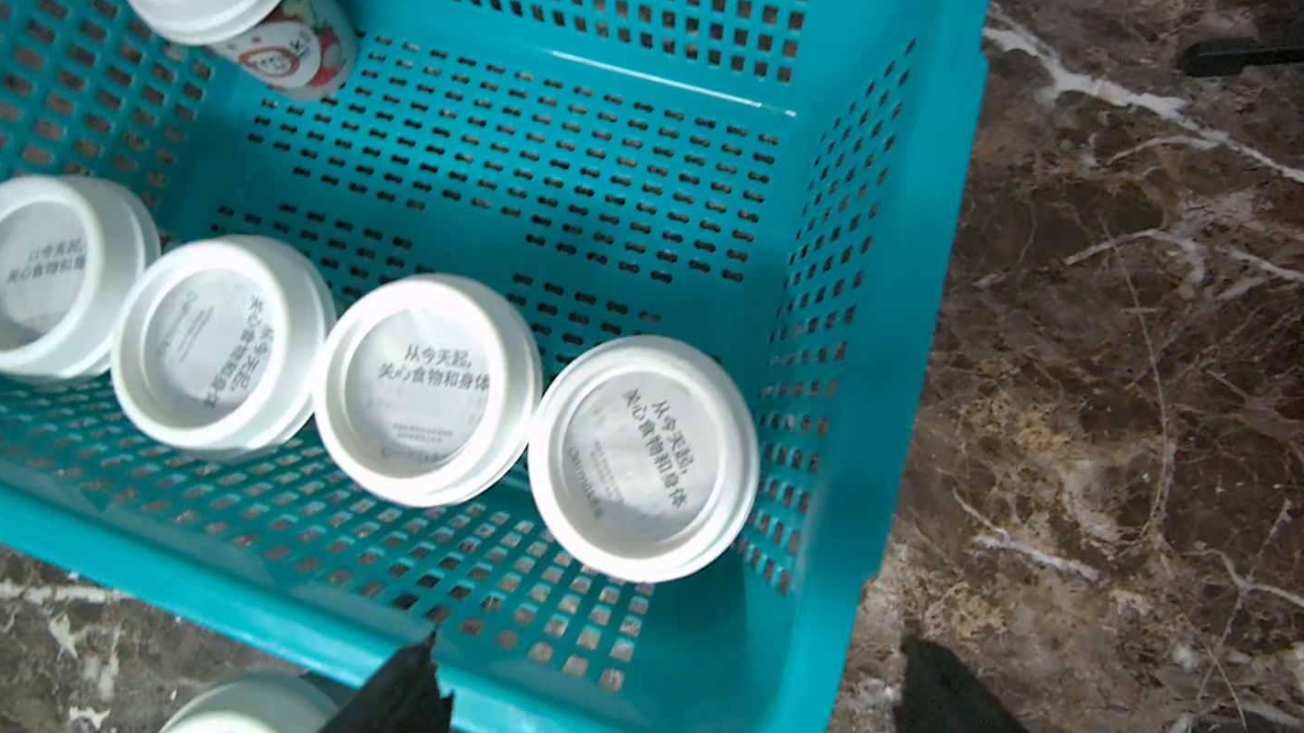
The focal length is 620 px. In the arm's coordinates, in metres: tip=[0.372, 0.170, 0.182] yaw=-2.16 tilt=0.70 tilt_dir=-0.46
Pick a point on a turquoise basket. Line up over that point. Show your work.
Turquoise basket: at (649, 118)
Spot straight below the gripper: (696, 575)
Offset right in the image ≈ -0.027 m
Offset up in the image ≈ 0.178 m
Image right, in the arm's axes = (cos(yaw), sin(yaw)) = (cos(-2.16), sin(-2.16)) = (-0.556, -0.831)
Image up, in the arm's axes = (-sin(yaw), cos(yaw)) = (0.831, -0.556)
Move = offset right × image right + offset up × image up = -0.027 × (-0.556, -0.831) + 0.178 × (0.831, -0.556) = (0.163, -0.077) m
Target = tip + move = (0.372, 0.170) + (0.163, -0.077) = (0.535, 0.093) m
Length of the move = √(0.163² + (-0.077)²) = 0.180 m
Lined up before moving (within 0.02 m)? 0.180 ≥ 0.02, so no
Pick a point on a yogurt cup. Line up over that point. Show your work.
Yogurt cup: at (643, 435)
Spot straight below the gripper: (696, 575)
Offset right in the image ≈ -0.018 m
Offset up in the image ≈ 0.037 m
Image right, in the arm's axes = (cos(yaw), sin(yaw)) = (cos(-2.16), sin(-2.16)) = (-0.556, -0.831)
Image up, in the arm's axes = (-sin(yaw), cos(yaw)) = (0.831, -0.556)
Move = offset right × image right + offset up × image up = -0.018 × (-0.556, -0.831) + 0.037 × (0.831, -0.556) = (0.041, -0.006) m
Target = tip + move = (0.372, 0.170) + (0.041, -0.006) = (0.413, 0.164) m
Length of the move = √(0.041² + (-0.006)²) = 0.041 m
Lined up before moving (within 0.02 m)? 0.041 ≥ 0.02, so no
